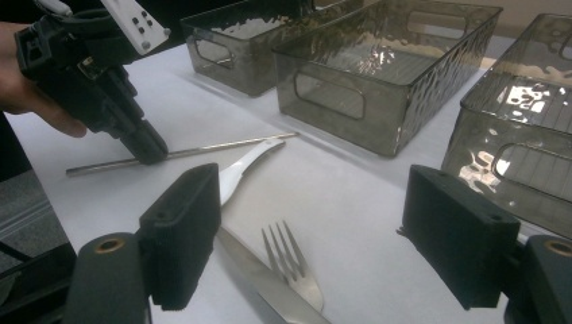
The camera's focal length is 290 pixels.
- Pick the nearer of the metal fork located at (290, 266) and pixel (227, 191).
= metal fork located at (290, 266)
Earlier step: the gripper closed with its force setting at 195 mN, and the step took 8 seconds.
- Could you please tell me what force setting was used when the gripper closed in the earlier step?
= 195 mN
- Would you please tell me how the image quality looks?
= Slightly soft and grainy
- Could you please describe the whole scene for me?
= Several utensils, including a metal fork and a white spoon, lie on a white tabletop in front of smoky, see-through bins. Dark gripper fingers are at the bottom of the view, and a hand is holding another black device at the upper left.
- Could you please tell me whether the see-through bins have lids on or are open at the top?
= The bins are open at the top.
